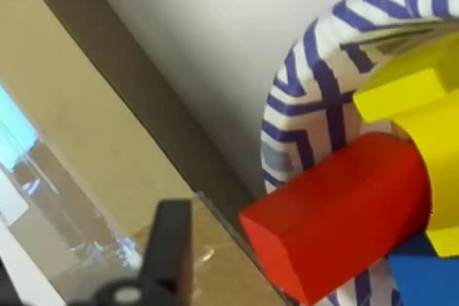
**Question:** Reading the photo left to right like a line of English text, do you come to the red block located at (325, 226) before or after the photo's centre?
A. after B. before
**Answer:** A.

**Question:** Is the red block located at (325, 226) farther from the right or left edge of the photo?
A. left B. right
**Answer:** A.

